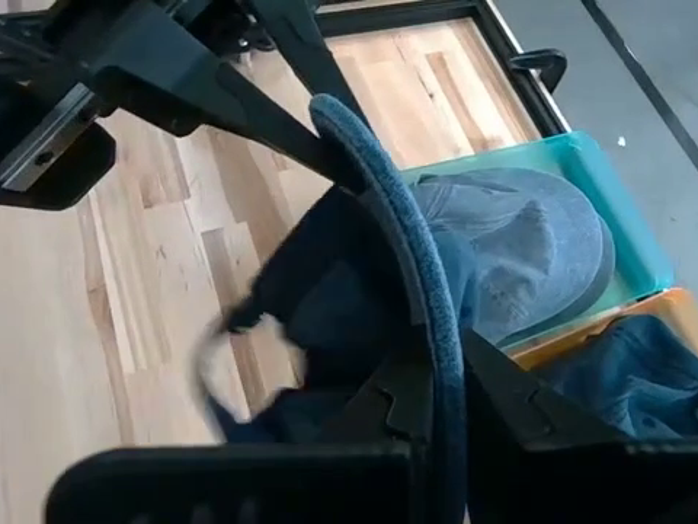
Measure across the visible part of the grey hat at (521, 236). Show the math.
Real span ≈ 14.9 cm
Endpoints: (490, 169), (558, 316)
Apparent span = √((558 − 490)² + (316 − 169)²) = 162 px
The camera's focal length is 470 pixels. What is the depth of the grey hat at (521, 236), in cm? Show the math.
Depth = focal length × real span / apparent span = 470 × 14.9 / 162 = 43.2 cm
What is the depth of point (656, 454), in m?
0.035
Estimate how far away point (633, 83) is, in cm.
192.8
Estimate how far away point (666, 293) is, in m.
0.442
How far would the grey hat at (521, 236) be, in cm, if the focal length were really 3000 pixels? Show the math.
Depth = focal length × real span / apparent span = 3000 × 14.9 / 162 = 275.9 cm
